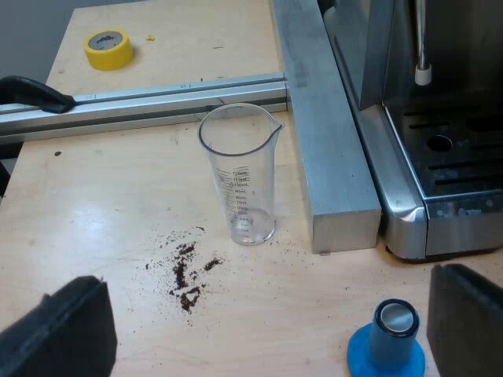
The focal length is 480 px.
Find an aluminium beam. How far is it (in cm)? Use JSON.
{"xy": [322, 134], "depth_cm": 41.0}
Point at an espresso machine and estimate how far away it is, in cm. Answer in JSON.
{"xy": [416, 125], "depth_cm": 39.4}
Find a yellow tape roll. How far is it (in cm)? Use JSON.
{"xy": [108, 49], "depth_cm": 57.6}
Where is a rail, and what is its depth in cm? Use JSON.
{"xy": [150, 97], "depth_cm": 51.8}
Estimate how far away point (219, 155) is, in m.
0.315
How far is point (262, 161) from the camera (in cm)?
33.1
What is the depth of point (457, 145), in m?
0.375
